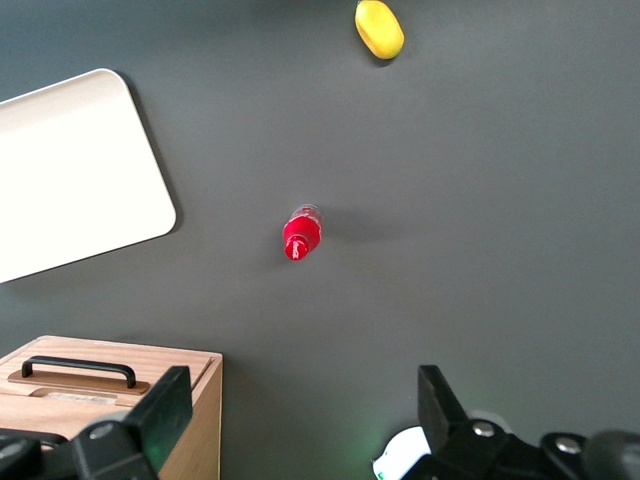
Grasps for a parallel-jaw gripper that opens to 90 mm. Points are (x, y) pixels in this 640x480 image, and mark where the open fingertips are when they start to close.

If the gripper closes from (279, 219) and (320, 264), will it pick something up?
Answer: Yes

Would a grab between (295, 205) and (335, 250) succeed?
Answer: No

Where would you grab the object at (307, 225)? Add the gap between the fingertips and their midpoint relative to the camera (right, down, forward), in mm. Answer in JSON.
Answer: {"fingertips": [[284, 222], [316, 260]], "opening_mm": 62, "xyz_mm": [-30, 1, 486]}

